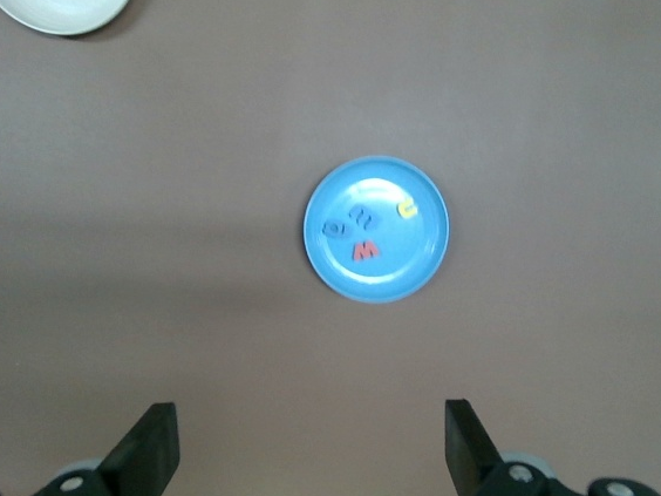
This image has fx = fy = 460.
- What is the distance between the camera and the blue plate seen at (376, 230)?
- 0.628 m.
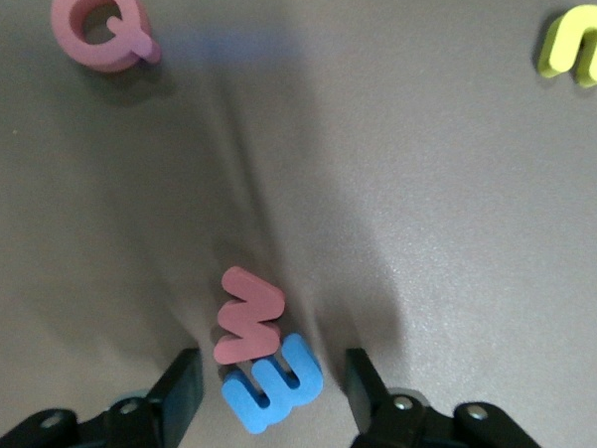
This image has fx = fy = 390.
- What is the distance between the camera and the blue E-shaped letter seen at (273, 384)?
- 0.145 m.
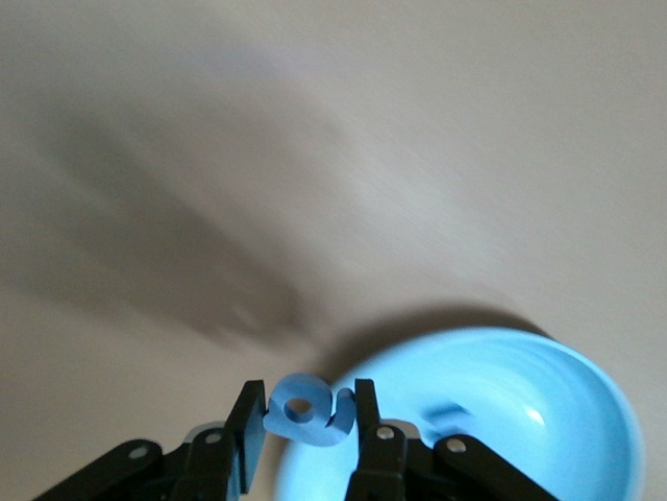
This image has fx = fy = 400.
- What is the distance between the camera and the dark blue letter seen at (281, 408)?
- 0.145 m.
